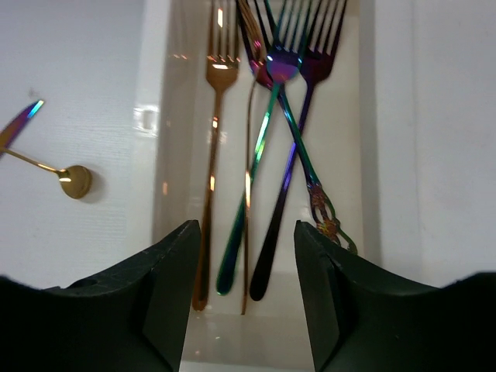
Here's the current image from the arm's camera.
Do I correct left or right to get aligned with the small gold spoon at (74, 178)?
Left
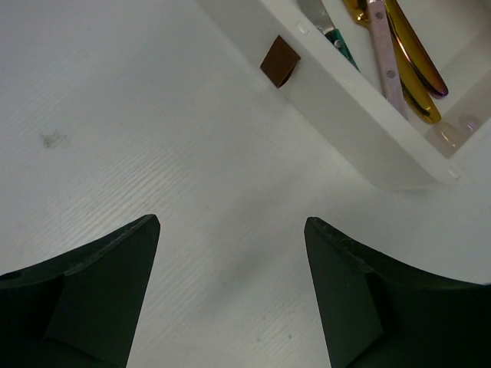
Do I correct left or right to get aligned with the pink handle at (380, 14)?
Right
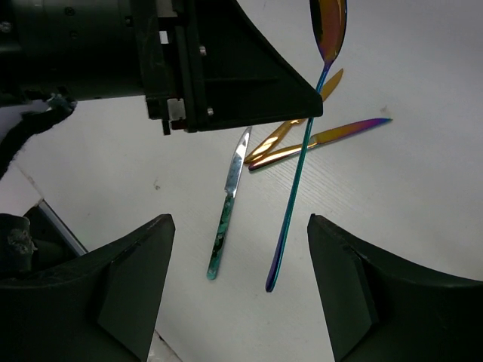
Do I correct left or right to get aligned with the gold knife at (281, 132)?
Right
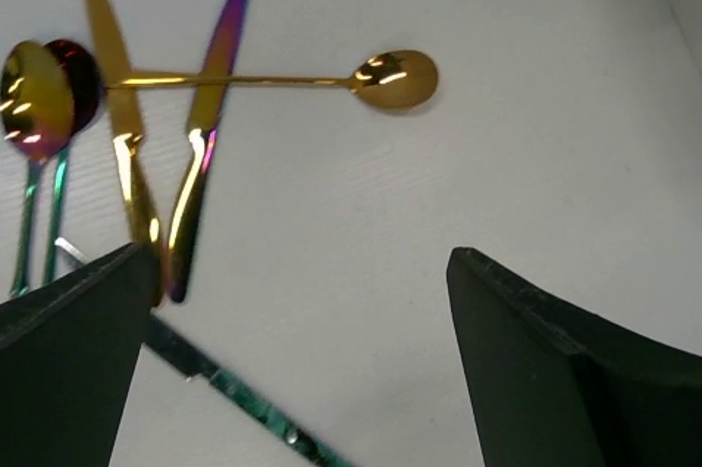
Do I correct left or right to get aligned with the teal-handled knife at (162, 338)?
Left
